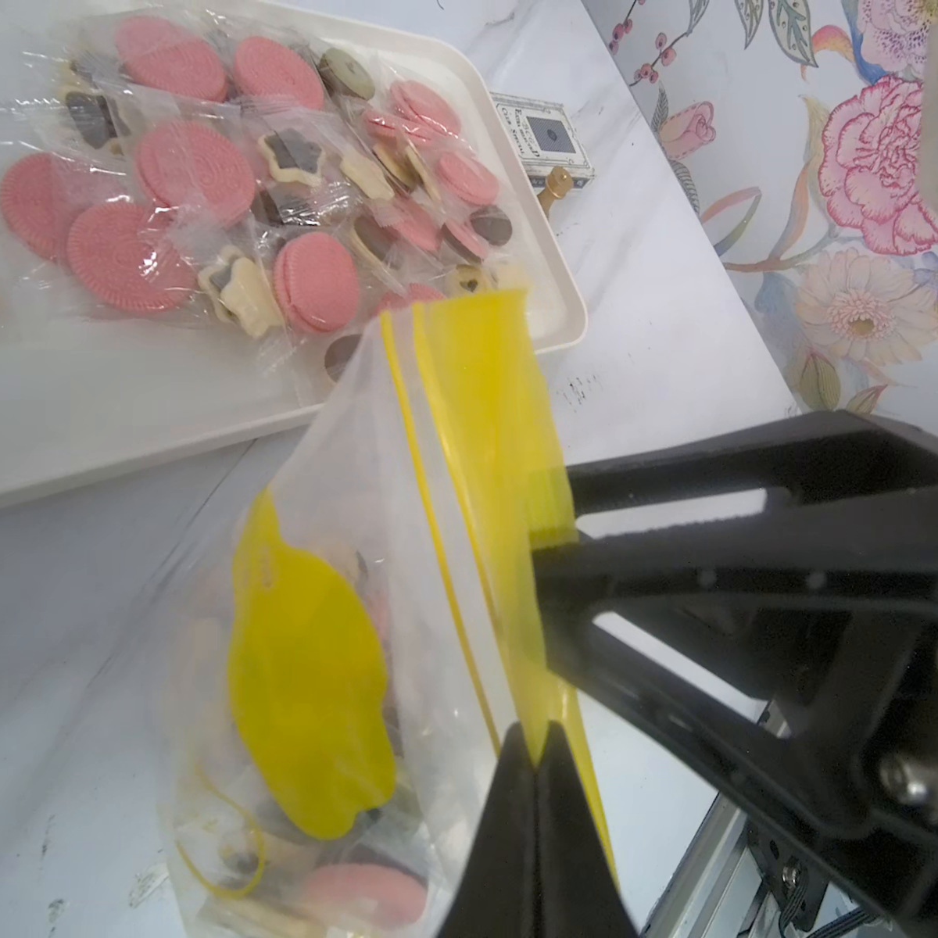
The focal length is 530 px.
In the end effector frame, the vertical misalignment between the approach axis and the white tray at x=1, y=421 is 13 millimeters up.
The horizontal offset in the image from the tool tip to the white tray is 194 millimeters to the left.
